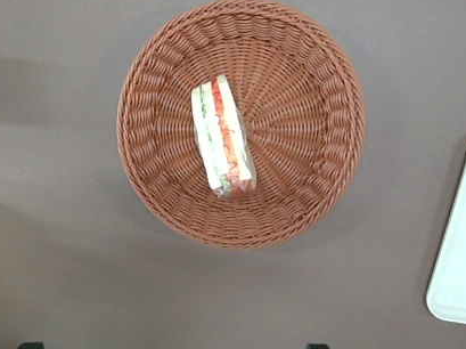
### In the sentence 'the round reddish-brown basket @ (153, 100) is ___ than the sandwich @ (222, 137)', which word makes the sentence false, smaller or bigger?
smaller

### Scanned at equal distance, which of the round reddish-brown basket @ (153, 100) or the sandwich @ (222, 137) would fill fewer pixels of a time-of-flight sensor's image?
the sandwich

